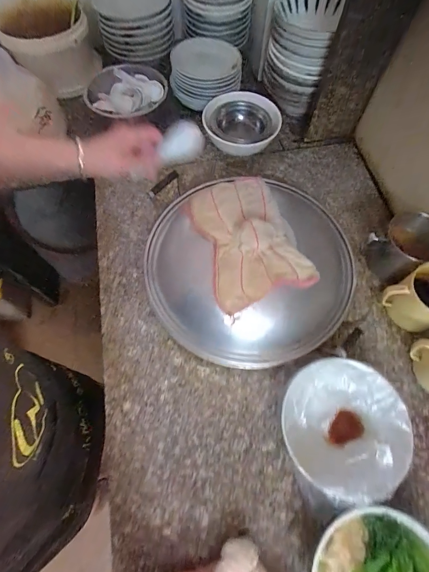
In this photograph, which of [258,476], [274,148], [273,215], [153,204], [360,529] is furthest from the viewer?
[274,148]

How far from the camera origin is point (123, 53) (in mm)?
792

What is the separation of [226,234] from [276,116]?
0.377 metres

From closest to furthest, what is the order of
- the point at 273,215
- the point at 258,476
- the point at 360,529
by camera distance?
the point at 360,529 → the point at 258,476 → the point at 273,215

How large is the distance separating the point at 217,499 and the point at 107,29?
1062 mm

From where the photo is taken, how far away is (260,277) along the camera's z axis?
493 mm

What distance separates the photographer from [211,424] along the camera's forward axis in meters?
0.501

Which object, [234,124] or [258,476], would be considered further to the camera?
[234,124]

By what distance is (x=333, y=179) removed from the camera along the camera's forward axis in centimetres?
78.3

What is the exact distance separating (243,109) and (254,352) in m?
0.600

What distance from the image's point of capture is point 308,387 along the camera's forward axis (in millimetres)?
454

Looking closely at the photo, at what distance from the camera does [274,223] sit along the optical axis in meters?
0.520

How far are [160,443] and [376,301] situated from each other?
46.1 centimetres

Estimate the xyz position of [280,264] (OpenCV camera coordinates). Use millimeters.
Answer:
(108, -35, 504)

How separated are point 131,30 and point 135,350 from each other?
79.6 cm

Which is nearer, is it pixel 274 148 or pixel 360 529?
pixel 360 529

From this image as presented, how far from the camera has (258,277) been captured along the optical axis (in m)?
0.493

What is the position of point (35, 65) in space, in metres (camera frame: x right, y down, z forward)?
(-0.456, -0.562, 0.780)

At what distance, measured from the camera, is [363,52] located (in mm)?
556

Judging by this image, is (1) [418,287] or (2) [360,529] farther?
(1) [418,287]

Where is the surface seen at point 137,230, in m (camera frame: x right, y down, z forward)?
(-0.164, -0.118, 0.655)

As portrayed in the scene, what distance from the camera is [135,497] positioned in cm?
45.5

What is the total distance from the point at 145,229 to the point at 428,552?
2.209ft
